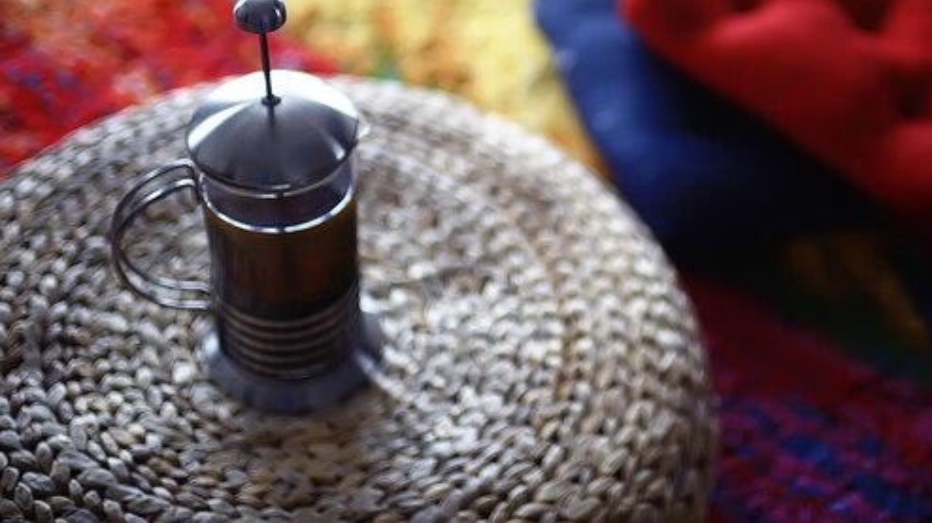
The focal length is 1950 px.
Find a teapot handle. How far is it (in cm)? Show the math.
Pixel: (136, 274)
Opposite edges: (148, 174), (163, 306)
Apparent span = √((163 - 148)² + (306 - 174)²) = 133 px
Real span ≈ 7.0 cm
Distance = focal length · real span / apparent span = 1950 · 7.0 / 133 = 102.6 cm
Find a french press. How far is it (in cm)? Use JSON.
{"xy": [268, 231], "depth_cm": 93.6}
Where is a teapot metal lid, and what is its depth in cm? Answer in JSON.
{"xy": [272, 118], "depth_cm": 92.9}
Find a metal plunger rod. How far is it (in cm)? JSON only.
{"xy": [261, 23], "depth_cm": 91.3}
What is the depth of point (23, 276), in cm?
102.6
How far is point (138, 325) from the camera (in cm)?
102.2
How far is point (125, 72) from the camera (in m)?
1.389
